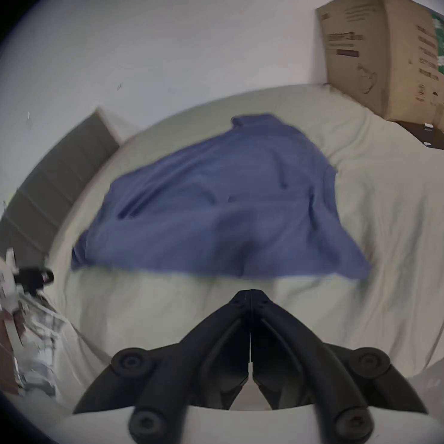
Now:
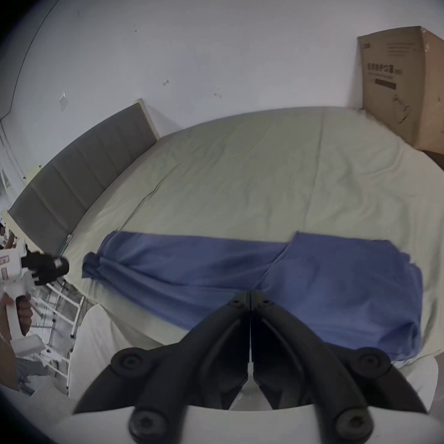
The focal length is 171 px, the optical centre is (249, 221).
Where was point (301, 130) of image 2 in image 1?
[253, 113]
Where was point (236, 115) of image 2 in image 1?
[193, 108]
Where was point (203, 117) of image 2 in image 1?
[161, 115]
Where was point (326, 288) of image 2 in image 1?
hidden
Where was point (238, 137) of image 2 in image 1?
[189, 131]
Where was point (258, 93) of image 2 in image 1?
[213, 81]
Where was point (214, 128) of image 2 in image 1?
[170, 125]
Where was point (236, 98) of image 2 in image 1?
[191, 89]
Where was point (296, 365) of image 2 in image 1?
on the gripper
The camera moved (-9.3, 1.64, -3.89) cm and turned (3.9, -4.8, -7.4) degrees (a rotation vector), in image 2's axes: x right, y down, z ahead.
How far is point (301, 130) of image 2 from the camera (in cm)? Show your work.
In image 1: (253, 113)
Lens distortion: too large to triangulate
Estimated depth ≈ 58.0 cm
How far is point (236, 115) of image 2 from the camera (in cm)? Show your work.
In image 1: (193, 108)
Lens distortion: too large to triangulate
Estimated depth ≈ 96.0 cm
